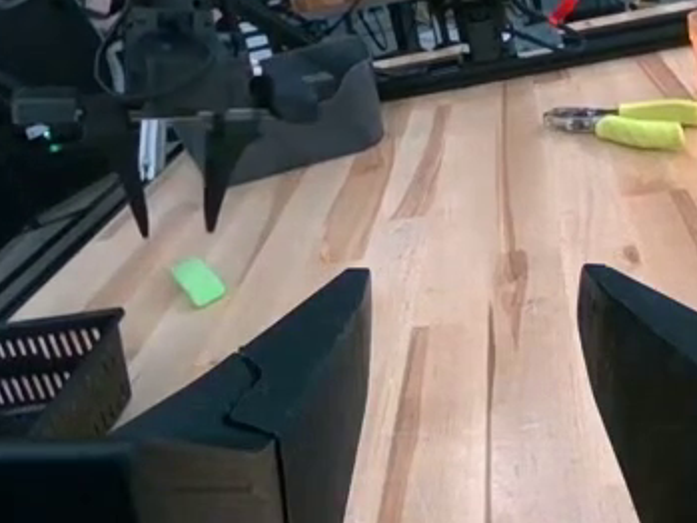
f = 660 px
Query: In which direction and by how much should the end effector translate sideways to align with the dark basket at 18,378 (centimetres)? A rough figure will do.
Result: For the dark basket at 18,378: 24 centimetres to the left.
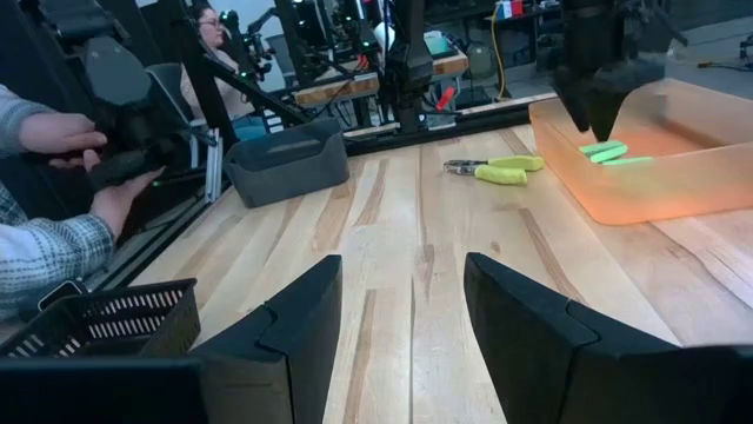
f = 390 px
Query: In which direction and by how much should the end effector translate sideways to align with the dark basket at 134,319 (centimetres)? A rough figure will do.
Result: For the dark basket at 134,319: 24 centimetres to the left.
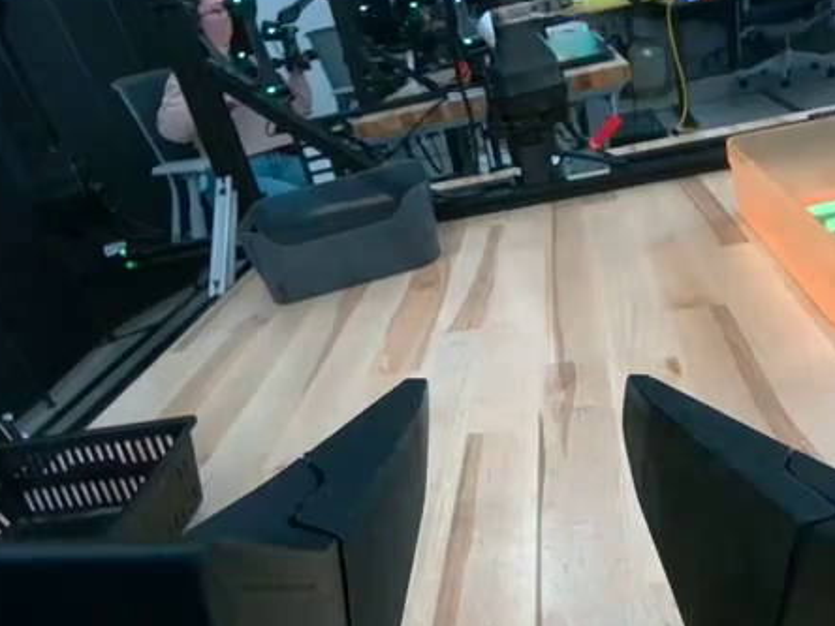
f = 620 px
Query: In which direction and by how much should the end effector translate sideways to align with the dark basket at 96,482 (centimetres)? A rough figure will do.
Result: For the dark basket at 96,482: 24 centimetres to the left.
